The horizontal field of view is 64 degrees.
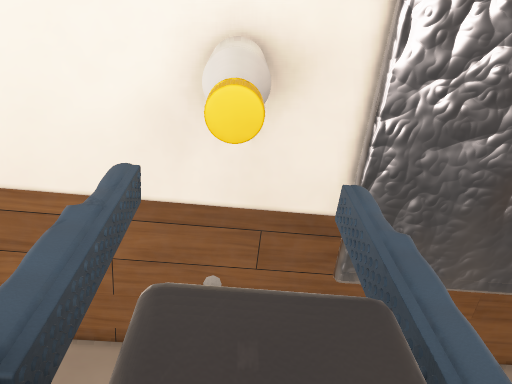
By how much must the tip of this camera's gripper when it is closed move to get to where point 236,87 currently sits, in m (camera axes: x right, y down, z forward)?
(-0.002, -0.043, -0.001)

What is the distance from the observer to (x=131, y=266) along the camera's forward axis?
4.174ft

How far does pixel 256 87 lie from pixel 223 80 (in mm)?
15

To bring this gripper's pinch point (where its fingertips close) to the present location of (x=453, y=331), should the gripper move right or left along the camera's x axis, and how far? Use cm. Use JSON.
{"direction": "right", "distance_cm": 5.1}

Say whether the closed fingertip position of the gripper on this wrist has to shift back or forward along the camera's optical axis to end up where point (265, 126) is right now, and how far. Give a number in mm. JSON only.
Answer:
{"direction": "forward", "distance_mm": 151}

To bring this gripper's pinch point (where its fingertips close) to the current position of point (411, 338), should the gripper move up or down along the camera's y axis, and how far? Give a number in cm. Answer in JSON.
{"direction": "down", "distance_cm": 3.4}

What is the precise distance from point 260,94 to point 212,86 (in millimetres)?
29

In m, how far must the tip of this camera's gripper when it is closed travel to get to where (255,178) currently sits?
0.170

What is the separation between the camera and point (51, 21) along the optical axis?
0.928 feet

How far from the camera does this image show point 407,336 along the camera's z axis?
0.100 meters

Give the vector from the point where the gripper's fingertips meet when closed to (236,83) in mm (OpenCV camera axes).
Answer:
(-2, -45, 0)

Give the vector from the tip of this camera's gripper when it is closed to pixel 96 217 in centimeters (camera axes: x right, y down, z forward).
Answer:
(-4.1, 0.7, -4.6)

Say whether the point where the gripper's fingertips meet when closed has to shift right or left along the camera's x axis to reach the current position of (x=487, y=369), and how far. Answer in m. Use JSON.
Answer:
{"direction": "right", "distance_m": 0.054}

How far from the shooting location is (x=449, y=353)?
0.088m

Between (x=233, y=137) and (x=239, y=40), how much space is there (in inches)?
4.36

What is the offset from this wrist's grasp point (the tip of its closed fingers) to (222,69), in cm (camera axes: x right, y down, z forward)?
(-1.1, -6.1, 3.5)

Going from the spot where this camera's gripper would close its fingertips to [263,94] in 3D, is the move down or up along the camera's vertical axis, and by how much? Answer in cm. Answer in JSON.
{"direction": "up", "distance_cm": 5.0}

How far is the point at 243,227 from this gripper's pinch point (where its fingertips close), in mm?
1061

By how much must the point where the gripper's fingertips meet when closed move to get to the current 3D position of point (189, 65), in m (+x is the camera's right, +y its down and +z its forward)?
(-0.042, -0.092, 0.129)

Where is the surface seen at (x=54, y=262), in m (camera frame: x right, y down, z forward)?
(-0.049, 0.017, 0.100)
